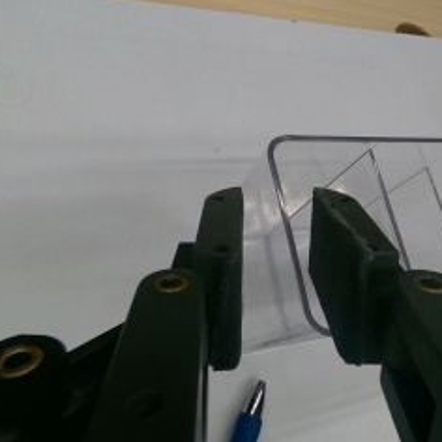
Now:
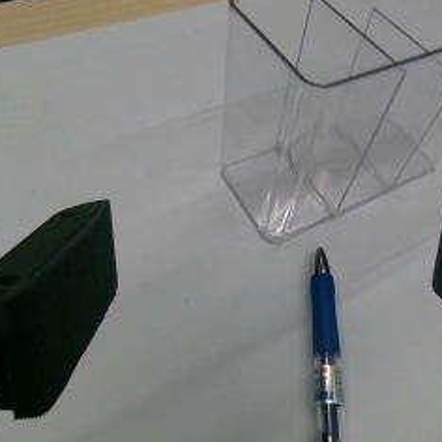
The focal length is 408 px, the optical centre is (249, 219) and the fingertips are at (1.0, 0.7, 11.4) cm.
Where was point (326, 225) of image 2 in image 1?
[280, 348]
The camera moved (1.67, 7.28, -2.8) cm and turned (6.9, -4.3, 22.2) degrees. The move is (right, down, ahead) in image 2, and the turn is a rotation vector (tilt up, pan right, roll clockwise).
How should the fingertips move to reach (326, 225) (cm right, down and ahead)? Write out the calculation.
Same point in image 1: (280, 348)
Lens distortion: small
Without the rotation = (280, 348) rotated by (-6.9, 4.3, -22.2) degrees = (372, 376)
Parallax in y = 376 - 225 = 151 px
Pixels from centre = 376 - 219 = 157 px
Depth = (focal length · move down - pixels from centre · move ahead) / parallax = (408 · 7.28 - 157 · (-2.8)) / 151 = (2970.24 - (-439.6)) / 151 = 3409.84 / 151 = 22.6 cm
Right of the camera = (x - centre x) · depth / focal length = (326 - 249) · 22.6 / 408 = 4.3 cm
Down from the camera = (y - centre y) · depth / focal length = (225 - 219) · 22.6 / 408 = 0.3 cm
From the fingertips = (right, down, depth) - fingertips = (4.3, 0.3, 22.6) - (1.0, 0.7, 11.4) = (3.3, -0.4, 11.2) cm
Would the fingertips close on that exact spot? no
